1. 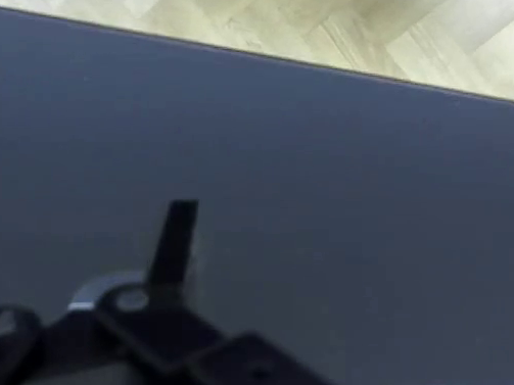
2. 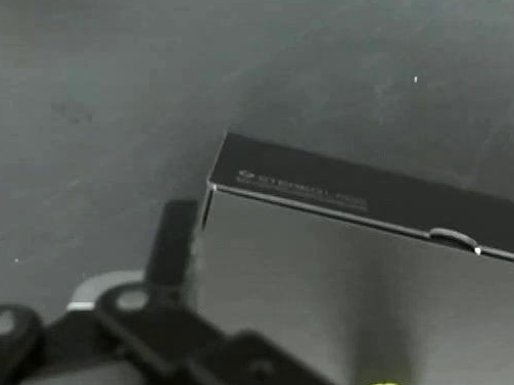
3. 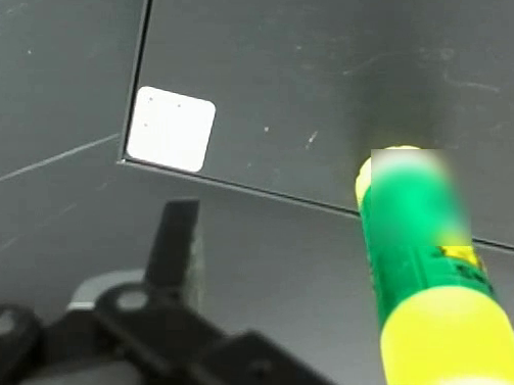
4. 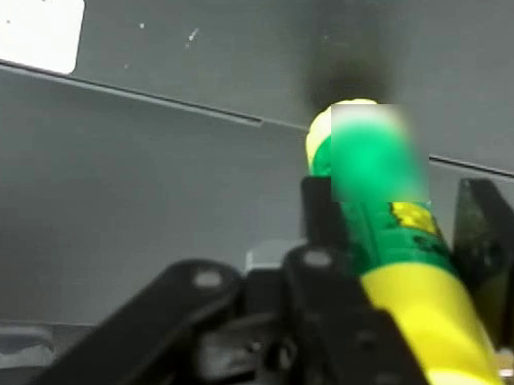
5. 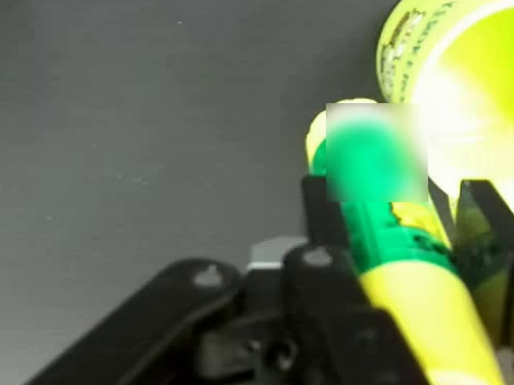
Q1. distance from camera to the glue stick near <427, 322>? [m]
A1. 0.127

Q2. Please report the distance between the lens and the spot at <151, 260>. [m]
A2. 0.417

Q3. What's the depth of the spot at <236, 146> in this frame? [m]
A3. 0.390

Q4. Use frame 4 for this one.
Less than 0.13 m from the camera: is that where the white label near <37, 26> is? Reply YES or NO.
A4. NO

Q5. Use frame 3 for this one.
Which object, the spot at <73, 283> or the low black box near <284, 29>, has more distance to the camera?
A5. spot at <73, 283>

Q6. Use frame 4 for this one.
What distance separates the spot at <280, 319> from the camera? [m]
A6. 0.121

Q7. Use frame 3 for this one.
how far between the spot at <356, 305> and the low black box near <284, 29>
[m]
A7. 0.179

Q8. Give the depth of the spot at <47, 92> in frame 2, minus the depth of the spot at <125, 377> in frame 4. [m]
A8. 0.266

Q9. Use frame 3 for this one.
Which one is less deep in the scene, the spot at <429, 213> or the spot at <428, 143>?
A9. spot at <429, 213>

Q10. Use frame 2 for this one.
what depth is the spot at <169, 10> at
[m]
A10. 0.348

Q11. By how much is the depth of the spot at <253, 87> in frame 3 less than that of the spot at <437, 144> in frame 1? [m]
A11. 0.203

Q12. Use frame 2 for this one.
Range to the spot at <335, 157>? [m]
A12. 0.368

